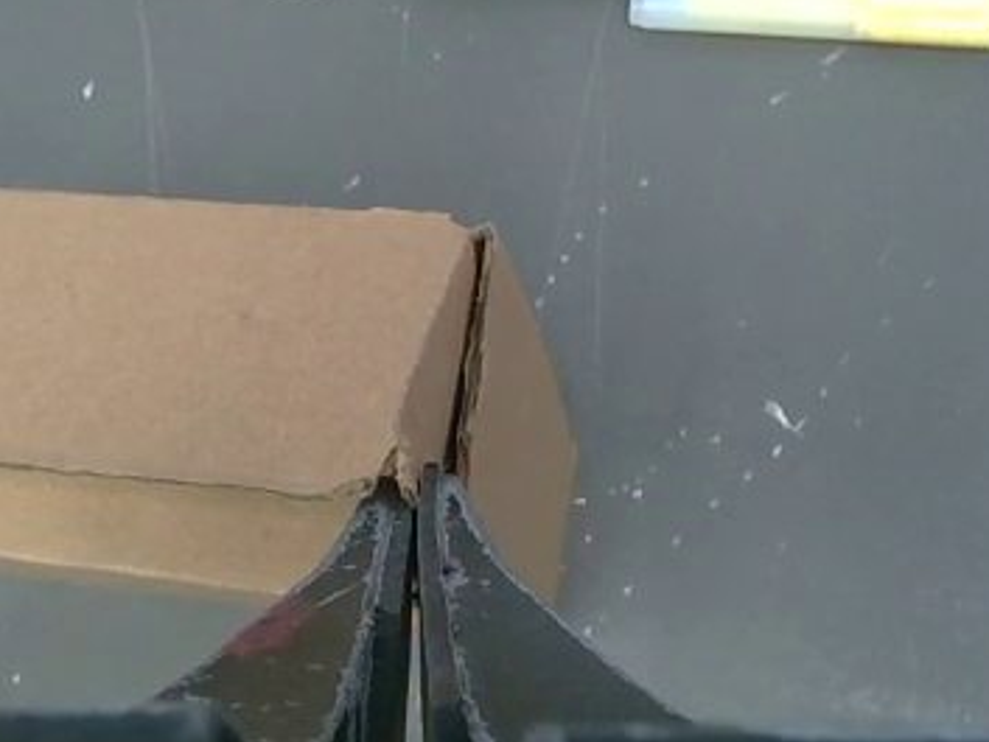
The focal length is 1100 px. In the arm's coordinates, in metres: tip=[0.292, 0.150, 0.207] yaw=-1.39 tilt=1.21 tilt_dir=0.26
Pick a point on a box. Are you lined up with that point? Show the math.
Box: at (124, 385)
Spot straight below the gripper: (552, 620)
Gap right in the picture ≈ -0.045 m
Gap up in the picture ≈ 0.019 m
Picture right, in the arm's axes = (cos(yaw), sin(yaw)) = (cos(-1.39), sin(-1.39)) = (0.180, -0.984)
Picture up, in the arm's axes = (-sin(yaw), cos(yaw)) = (0.984, 0.180)
Move = gap right * picture right + gap up * picture up = -0.045 * (0.180, -0.984) + 0.019 * (0.984, 0.180) = (0.011, 0.048) m
Target = tip + move = (0.292, 0.150) + (0.011, 0.048) = (0.303, 0.198) m
Distance to move = sqrt(0.011^2 + 0.048^2) = 0.049 m
Lined up (within 0.02 m)? 0.049 >= 0.02, so no
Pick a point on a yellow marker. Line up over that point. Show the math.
Yellow marker: at (928, 7)
Spot straight below the gripper: (552, 620)
Gap right in the picture ≈ 0.124 m
Gap up in the picture ≈ 0.183 m
Picture right, in the arm's axes = (cos(yaw), sin(yaw)) = (cos(-1.39), sin(-1.39)) = (0.180, -0.984)
Picture up, in the arm's axes = (-sin(yaw), cos(yaw)) = (0.984, 0.180)
Move = gap right * picture right + gap up * picture up = 0.124 * (0.180, -0.984) + 0.183 * (0.984, 0.180) = (0.202, -0.089) m
Target = tip + move = (0.292, 0.150) + (0.202, -0.089) = (0.494, 0.061) m
Distance to move = sqrt(0.202^2 + (-0.089)^2) = 0.221 m
Lined up before moving (within 0.02 m)? 0.221 >= 0.02, so no
